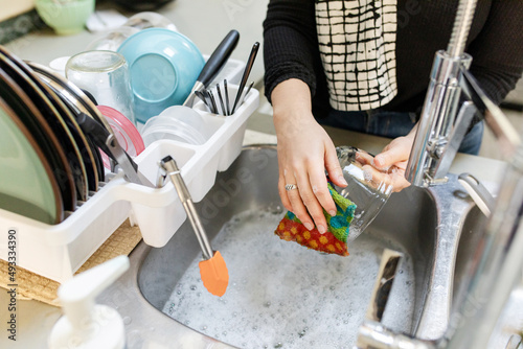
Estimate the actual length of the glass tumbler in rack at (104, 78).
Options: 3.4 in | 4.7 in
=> 4.7 in
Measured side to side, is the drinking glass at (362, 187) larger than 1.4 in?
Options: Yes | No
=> Yes
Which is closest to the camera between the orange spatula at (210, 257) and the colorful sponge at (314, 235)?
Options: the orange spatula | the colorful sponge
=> the orange spatula
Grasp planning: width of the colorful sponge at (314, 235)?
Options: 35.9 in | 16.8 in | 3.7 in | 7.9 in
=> 3.7 in
